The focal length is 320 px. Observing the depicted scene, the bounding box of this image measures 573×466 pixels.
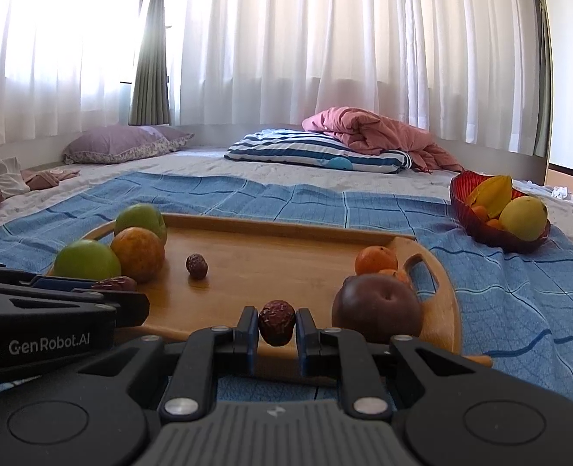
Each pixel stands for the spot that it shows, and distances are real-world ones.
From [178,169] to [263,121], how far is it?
2.757 feet

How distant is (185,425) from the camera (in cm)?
4.9

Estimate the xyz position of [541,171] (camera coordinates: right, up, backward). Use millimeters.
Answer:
(1489, 359, -1431)

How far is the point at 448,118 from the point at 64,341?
1824 mm

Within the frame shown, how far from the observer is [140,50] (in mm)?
1441

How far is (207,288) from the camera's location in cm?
28.5

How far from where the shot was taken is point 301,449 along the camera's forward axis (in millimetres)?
45

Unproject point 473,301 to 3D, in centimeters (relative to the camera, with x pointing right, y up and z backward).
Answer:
(18.8, -6.8, -28.1)

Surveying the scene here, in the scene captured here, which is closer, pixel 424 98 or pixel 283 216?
pixel 283 216

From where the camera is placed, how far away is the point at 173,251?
13.96 inches

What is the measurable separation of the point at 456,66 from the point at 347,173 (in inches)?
42.22

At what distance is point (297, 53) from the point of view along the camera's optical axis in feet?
5.057

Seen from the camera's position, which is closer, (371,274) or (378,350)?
(378,350)

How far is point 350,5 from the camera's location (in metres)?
1.415

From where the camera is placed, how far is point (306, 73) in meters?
1.586

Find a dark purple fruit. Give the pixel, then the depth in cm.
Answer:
[376, 308], 19.5 cm

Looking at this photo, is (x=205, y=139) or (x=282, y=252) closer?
(x=282, y=252)

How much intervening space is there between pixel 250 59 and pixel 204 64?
26.5 cm
